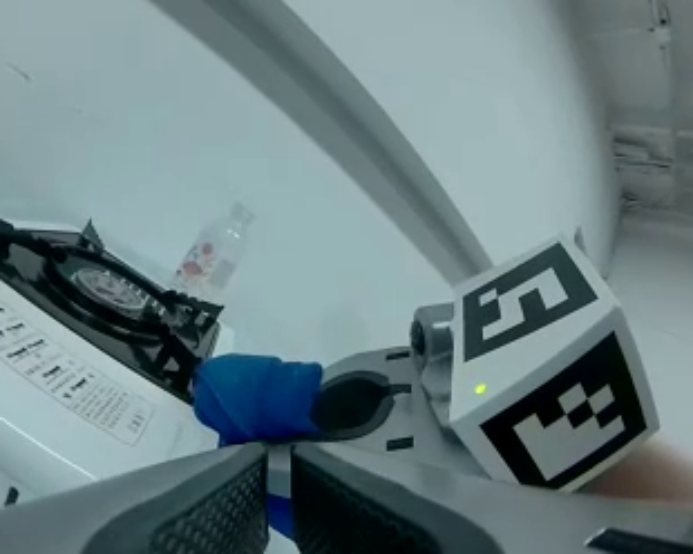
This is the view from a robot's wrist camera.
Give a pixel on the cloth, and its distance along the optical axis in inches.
(251,394), 6.4 inches
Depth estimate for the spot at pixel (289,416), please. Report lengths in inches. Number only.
6.2
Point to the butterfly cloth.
butterfly cloth not found
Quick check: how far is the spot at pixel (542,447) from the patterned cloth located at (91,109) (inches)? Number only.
not in frame
